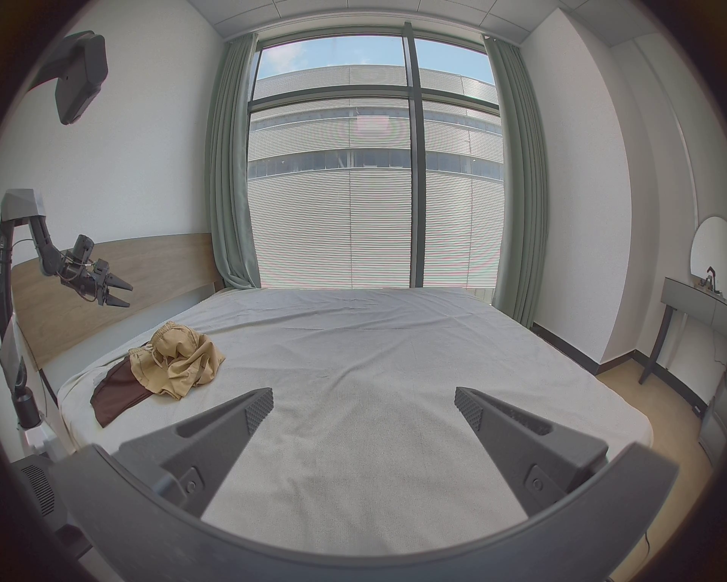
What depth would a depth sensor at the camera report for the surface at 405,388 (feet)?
1.6 ft
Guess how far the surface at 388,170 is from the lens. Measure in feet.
4.5 ft
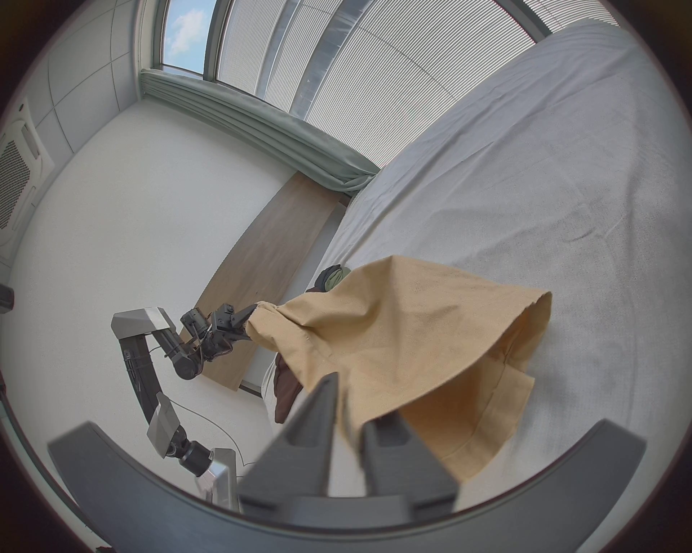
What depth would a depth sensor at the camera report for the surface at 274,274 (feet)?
3.3 ft
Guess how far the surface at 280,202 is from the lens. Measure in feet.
3.7 ft
